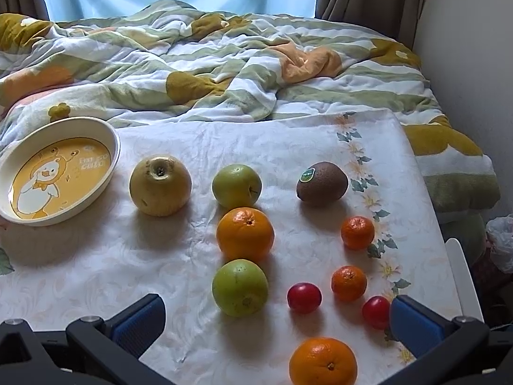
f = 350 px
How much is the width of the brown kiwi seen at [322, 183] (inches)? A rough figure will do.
2in
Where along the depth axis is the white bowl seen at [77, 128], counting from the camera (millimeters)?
447mm
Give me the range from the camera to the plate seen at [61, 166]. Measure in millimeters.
419mm
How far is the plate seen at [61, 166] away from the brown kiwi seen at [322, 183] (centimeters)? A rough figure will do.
35cm
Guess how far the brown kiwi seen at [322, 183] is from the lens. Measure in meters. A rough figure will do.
0.39m
